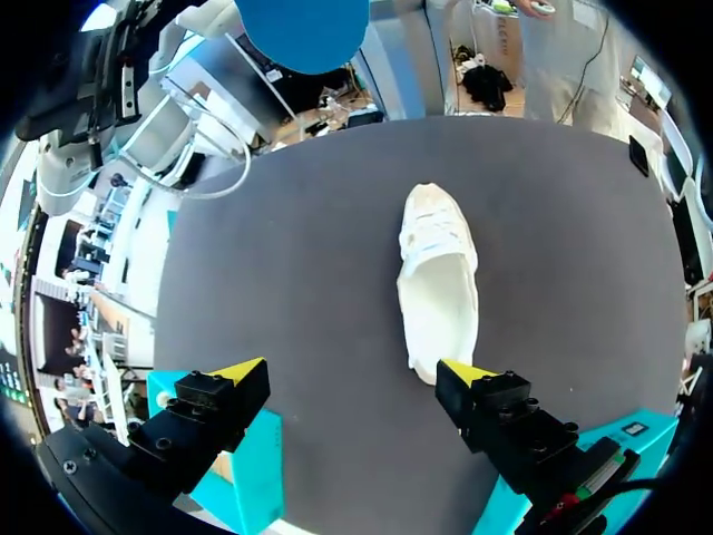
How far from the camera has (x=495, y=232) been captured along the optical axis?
330 mm

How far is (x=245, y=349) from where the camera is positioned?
1.465 ft

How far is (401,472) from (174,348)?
70.5cm

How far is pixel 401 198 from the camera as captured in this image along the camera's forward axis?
403 mm

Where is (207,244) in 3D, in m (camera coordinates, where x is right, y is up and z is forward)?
(-0.422, 0.082, 0.584)

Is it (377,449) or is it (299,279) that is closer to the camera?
(377,449)

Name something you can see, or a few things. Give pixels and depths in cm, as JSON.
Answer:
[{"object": "shoe", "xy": [439, 279], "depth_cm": 24.4}]

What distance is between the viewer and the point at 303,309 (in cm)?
41.9

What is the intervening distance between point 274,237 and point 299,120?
5.914 feet

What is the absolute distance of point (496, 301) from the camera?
12.07 inches

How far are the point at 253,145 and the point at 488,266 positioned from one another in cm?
212.2

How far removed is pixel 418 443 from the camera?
29.0 centimetres

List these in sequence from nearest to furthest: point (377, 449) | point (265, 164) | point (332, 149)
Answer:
point (377, 449) → point (332, 149) → point (265, 164)

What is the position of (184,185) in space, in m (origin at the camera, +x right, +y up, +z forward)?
(-2.180, 1.126, 2.300)

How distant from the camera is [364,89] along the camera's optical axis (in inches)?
61.07

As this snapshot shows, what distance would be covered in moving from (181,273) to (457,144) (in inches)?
33.11

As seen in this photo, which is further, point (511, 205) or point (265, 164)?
point (265, 164)

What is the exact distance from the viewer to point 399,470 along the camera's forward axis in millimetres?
283
